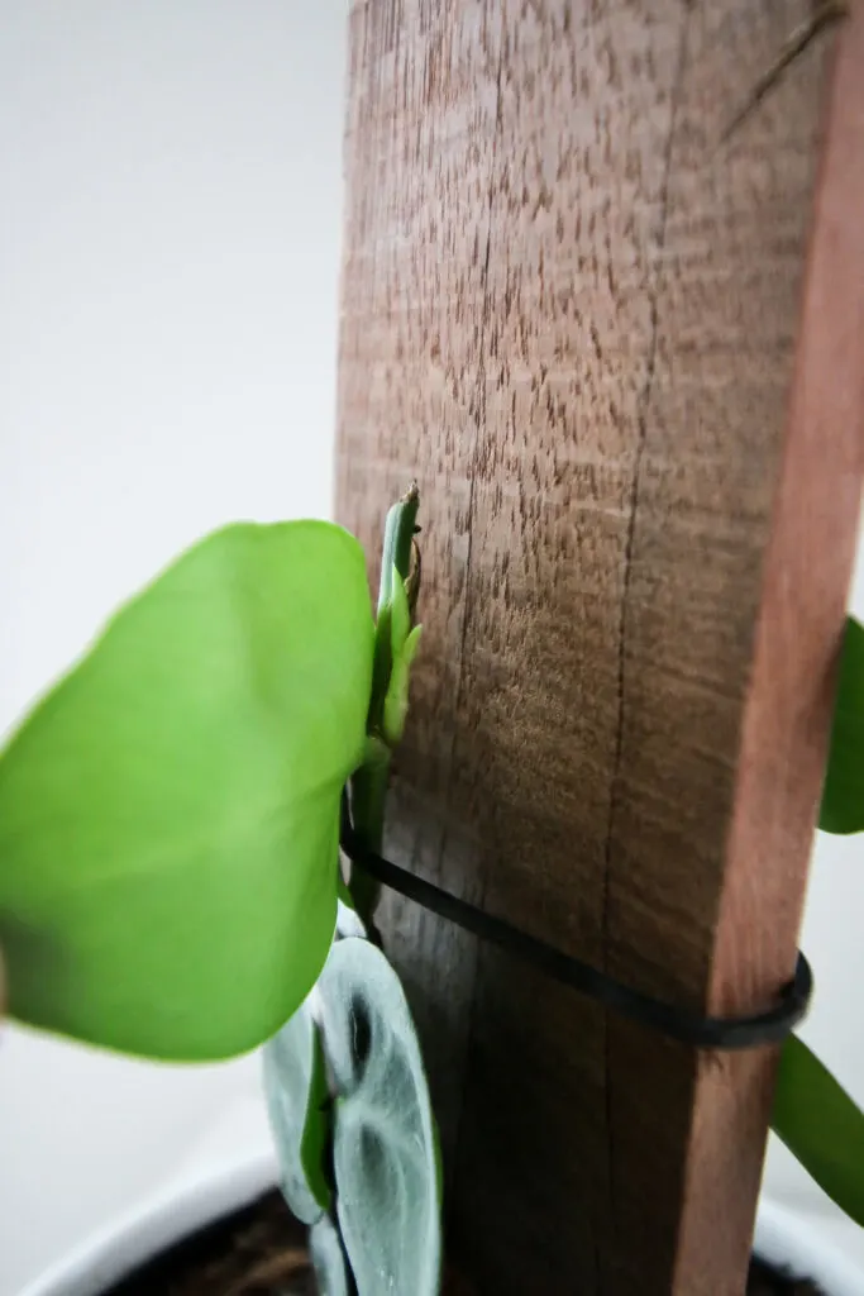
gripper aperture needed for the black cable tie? 0.4 centimetres
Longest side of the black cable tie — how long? 7.6 centimetres
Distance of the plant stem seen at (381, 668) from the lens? 23.1 centimetres
